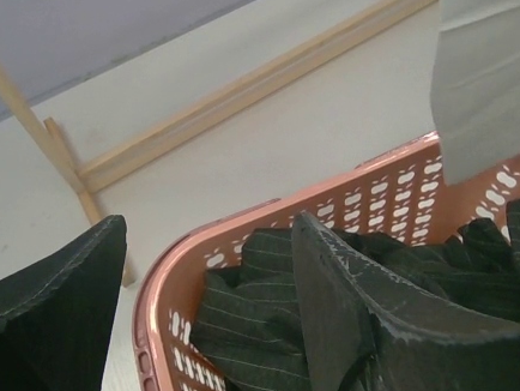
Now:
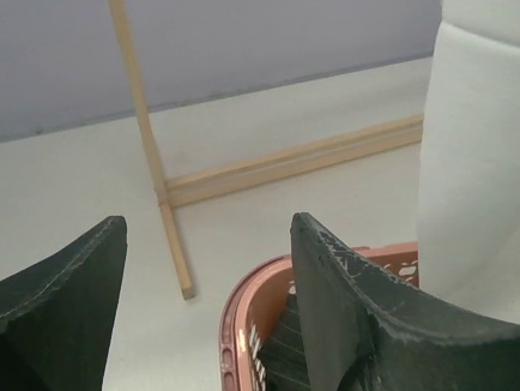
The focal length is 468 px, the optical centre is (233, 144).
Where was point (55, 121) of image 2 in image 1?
out of view
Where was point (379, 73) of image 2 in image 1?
out of view
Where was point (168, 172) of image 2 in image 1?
[81, 156]
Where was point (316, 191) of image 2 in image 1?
[239, 137]
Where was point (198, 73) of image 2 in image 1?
[92, 41]
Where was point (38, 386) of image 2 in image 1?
on the gripper
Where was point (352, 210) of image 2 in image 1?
[279, 148]
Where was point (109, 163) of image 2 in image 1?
[18, 163]
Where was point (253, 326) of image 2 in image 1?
[174, 314]
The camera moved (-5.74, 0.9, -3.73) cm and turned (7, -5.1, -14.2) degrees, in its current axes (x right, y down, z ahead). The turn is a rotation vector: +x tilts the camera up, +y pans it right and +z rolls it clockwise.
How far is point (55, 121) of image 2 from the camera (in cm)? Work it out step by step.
In image 1: out of view, so can't triangulate
Depth: about 76.1 cm
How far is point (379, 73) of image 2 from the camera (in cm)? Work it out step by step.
In image 1: out of view, so can't triangulate
Depth: about 79.4 cm
